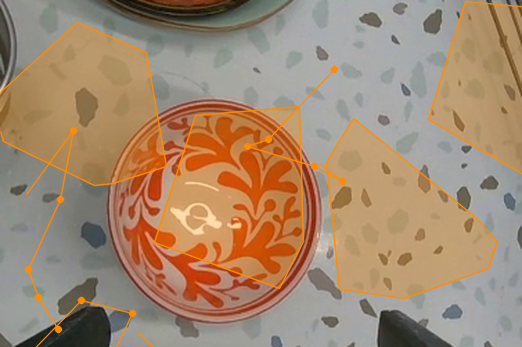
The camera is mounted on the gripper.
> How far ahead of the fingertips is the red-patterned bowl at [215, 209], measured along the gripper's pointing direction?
14.3 centimeters.
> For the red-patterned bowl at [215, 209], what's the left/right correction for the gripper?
Left 2.4 centimeters.
